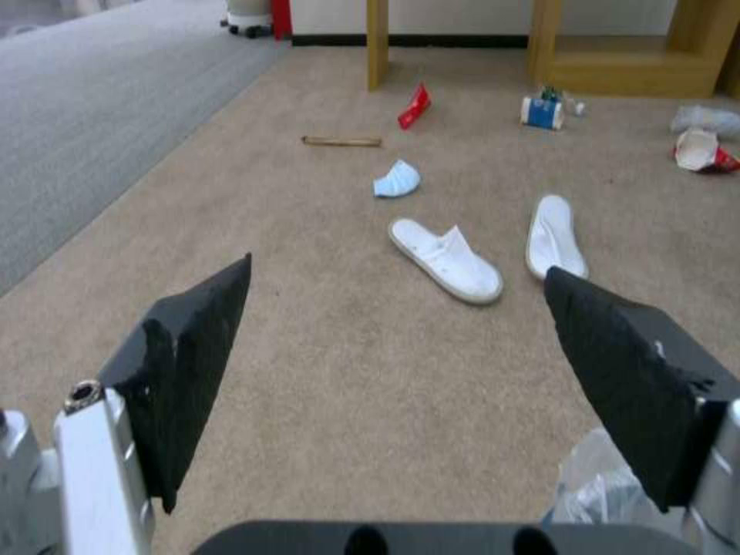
Q: Length of the slipper @ 445,257?
A: Approx. 23.9 cm
